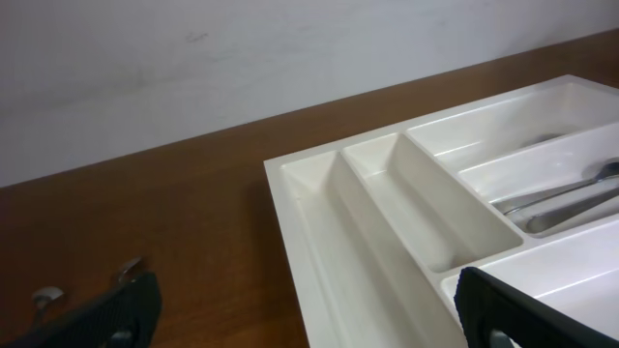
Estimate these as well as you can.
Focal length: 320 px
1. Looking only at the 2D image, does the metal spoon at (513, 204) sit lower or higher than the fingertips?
higher
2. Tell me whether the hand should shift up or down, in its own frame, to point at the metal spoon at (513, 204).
down
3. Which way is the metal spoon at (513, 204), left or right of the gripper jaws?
right
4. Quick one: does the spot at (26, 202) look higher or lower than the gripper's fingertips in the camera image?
higher
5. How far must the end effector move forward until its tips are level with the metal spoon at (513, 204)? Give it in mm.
201 mm
